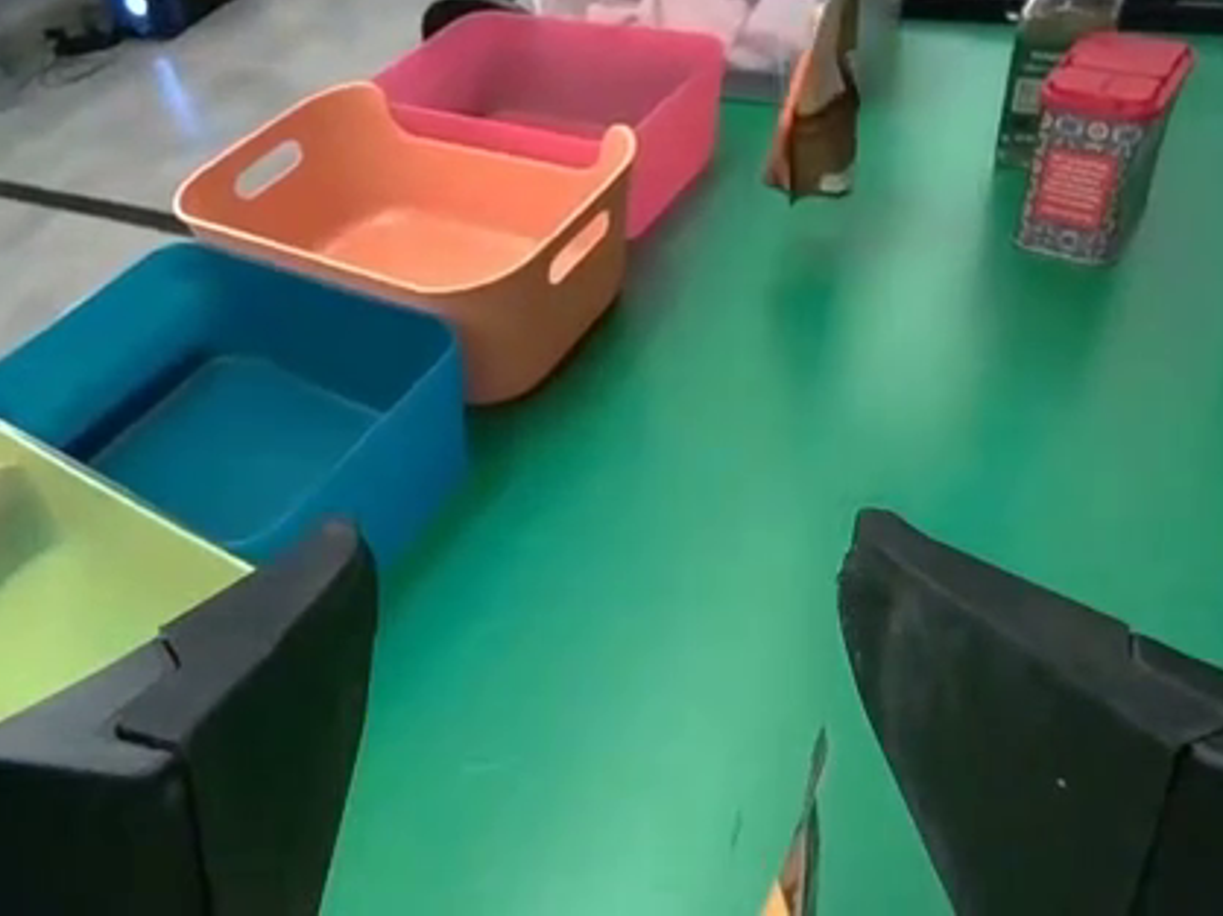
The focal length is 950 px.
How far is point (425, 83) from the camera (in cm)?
60.9
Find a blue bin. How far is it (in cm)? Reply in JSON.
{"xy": [238, 387], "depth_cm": 49.8}
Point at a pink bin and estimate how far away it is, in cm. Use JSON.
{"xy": [519, 83], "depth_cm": 65.4}
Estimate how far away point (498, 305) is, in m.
0.401
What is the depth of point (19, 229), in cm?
271.2
